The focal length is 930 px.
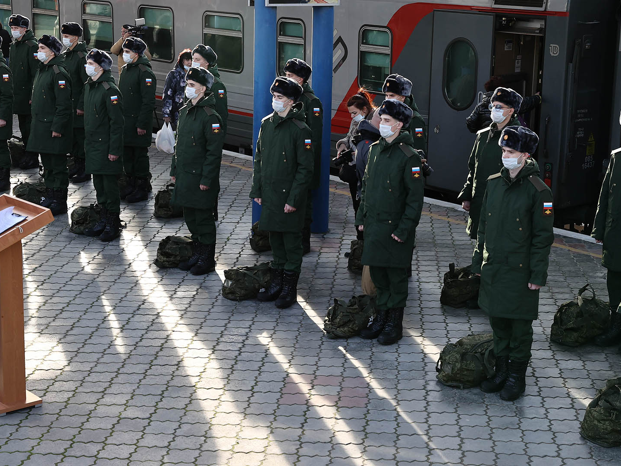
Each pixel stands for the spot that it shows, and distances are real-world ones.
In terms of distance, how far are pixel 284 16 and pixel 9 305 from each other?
8.52 metres

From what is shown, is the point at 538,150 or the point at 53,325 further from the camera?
the point at 538,150

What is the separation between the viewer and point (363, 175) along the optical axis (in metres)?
8.82

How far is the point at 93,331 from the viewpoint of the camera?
8.03m

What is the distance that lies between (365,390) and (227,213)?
17.4 feet

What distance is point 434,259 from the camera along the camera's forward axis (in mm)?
10199

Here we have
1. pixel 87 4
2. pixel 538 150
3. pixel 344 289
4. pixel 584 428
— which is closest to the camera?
pixel 584 428

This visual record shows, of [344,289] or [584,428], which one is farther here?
[344,289]

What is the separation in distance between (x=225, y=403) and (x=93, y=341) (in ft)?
5.50

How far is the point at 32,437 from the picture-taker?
6.19 m

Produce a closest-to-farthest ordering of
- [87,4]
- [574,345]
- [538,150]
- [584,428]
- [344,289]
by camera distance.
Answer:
[584,428], [574,345], [344,289], [538,150], [87,4]

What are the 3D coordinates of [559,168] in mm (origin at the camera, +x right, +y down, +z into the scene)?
(2944, -761, 10954)

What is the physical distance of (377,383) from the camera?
711 centimetres

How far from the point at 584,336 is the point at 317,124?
3.68 m

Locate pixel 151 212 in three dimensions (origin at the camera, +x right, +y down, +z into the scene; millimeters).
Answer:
(-2028, -266, 11799)

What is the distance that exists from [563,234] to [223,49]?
258 inches

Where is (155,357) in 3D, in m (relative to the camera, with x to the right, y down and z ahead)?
(-1.25, 1.01, 7.51)

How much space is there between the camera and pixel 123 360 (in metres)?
7.45

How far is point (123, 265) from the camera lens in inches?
386

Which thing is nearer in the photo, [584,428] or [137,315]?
[584,428]

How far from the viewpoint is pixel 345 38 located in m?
12.9

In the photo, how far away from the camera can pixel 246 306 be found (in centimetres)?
874

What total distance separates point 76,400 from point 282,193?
279cm
